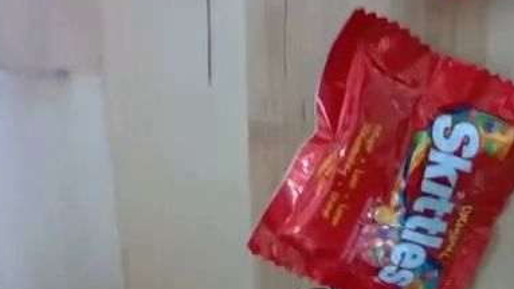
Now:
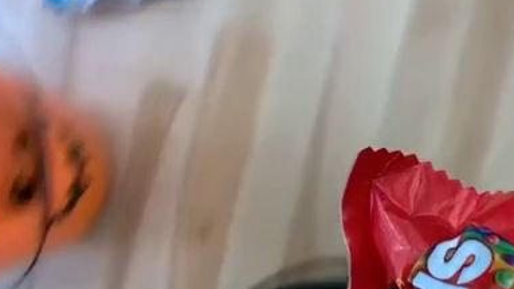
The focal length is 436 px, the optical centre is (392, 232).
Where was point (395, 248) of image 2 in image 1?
moved
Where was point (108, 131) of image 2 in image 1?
out of view
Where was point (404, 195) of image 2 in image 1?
moved
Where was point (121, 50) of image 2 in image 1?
out of view
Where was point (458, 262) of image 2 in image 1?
moved
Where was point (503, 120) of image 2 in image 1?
out of view
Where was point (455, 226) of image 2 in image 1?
moved
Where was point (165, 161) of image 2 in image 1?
out of view
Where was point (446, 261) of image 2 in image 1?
moved
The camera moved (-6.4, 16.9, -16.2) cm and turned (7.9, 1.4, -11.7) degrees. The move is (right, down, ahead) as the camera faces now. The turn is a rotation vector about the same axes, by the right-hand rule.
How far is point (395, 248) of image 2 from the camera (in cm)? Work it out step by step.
In image 1: it moved, so can't triangulate
Estimated depth ≈ 9.6 cm
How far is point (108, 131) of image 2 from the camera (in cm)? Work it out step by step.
In image 1: out of view, so can't triangulate
Estimated depth ≈ 32.0 cm
